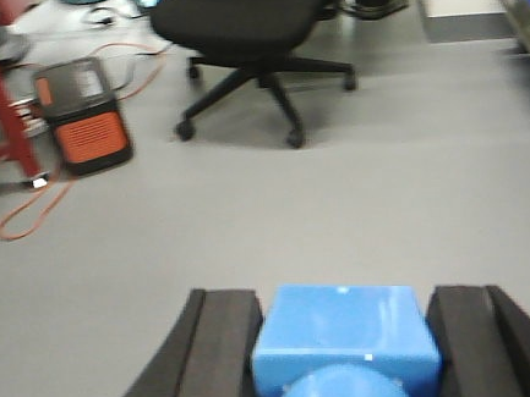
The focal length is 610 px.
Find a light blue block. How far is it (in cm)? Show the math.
Position in the image: (343, 341)
Edge pixels: (257, 340), (438, 353)
Apparent size = sqrt((438 - 257)**2 + (353 - 340)**2) = 181 px
Real size ~ 3.0 cm
Depth = focal length * real size / apparent size = 610 * 3.0 / 181 = 10.1 cm
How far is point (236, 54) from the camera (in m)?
1.722
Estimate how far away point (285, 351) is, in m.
0.097
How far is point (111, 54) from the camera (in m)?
2.450
